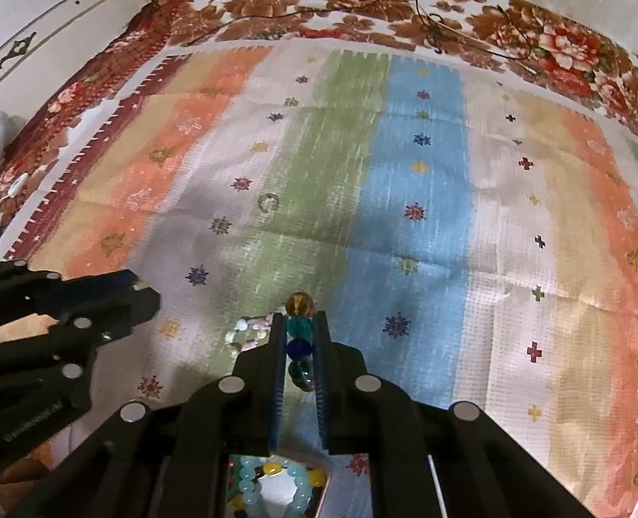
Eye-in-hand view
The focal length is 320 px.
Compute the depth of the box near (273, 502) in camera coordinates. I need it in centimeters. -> Roughly 19.3cm.
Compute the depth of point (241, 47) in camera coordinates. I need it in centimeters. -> Roughly 52.5cm.
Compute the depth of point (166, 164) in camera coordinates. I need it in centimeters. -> Roughly 37.3cm.
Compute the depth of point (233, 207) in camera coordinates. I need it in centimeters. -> Roughly 33.2cm.
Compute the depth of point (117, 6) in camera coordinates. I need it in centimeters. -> Roughly 64.6cm.
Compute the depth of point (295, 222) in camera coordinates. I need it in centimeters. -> Roughly 31.9cm.
